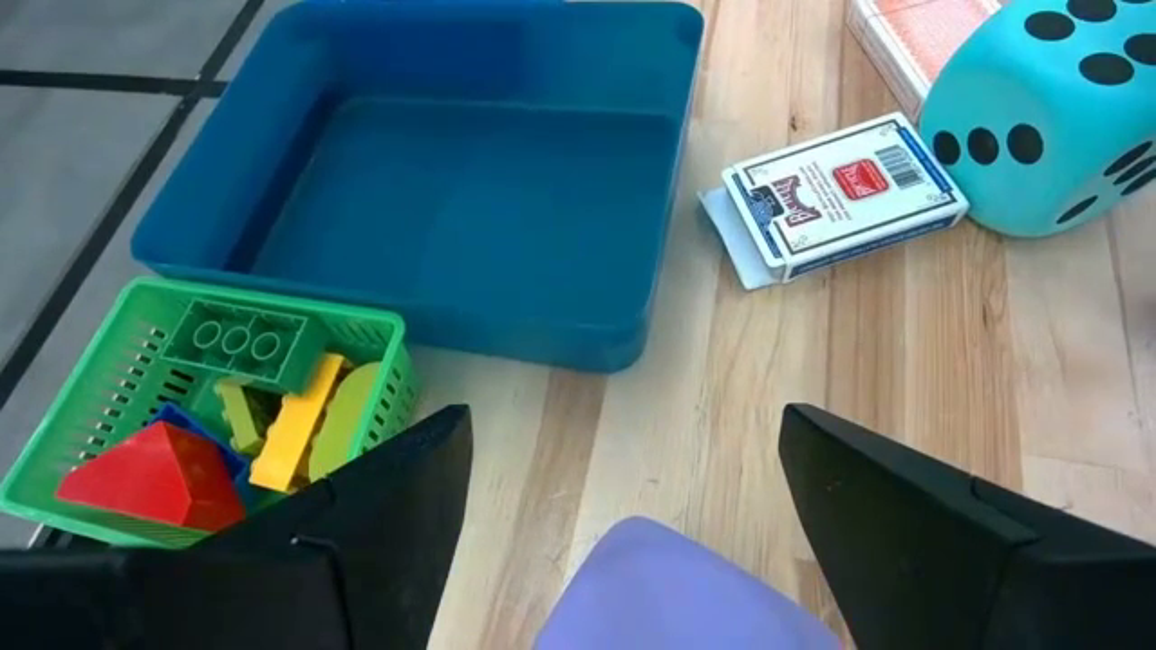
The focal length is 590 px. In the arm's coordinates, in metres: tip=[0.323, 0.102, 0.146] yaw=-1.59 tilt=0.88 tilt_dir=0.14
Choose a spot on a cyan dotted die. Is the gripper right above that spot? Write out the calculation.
Cyan dotted die: pixel (1068, 109)
Going straight down, the gripper lands at: (681, 558)
Error right in the image ≈ 0.160 m
Error up in the image ≈ 0.141 m
Image right, in the arm's axes = (cos(yaw), sin(yaw)) = (cos(-1.59), sin(-1.59)) = (-0.019, -1.000)
Image up, in the arm's axes = (-sin(yaw), cos(yaw)) = (1.000, -0.019)
Move = error right × image right + error up × image up = 0.160 × (-0.019, -1.000) + 0.141 × (1.000, -0.019) = (0.138, -0.163) m
New position = tip + move = (0.323, 0.102) + (0.138, -0.163) = (0.461, -0.061) m
Length of the move = √(0.138² + (-0.163)²) = 0.214 m
Lined up (within 0.02 m)? 0.214 ≥ 0.02, so no
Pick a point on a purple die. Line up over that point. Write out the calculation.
Purple die: pixel (696, 587)
Going straight down, the gripper lands at: (681, 558)
Error right in the image ≈ 0.007 m
Error up in the image ≈ -0.020 m
Image right, in the arm's axes = (cos(yaw), sin(yaw)) = (cos(-1.59), sin(-1.59)) = (-0.019, -1.000)
Image up, in the arm's axes = (-sin(yaw), cos(yaw)) = (1.000, -0.019)
Move = error right × image right + error up × image up = 0.007 × (-0.019, -1.000) + (-0.020) × (1.000, -0.019) = (-0.020, -0.007) m
New position = tip + move = (0.323, 0.102) + (-0.020, -0.007) = (0.303, 0.095) m
Length of the move = √((-0.020)² + (-0.007)²) = 0.021 m
Lined up before the move (within 0.02 m)? 0.021 ≥ 0.02, so no
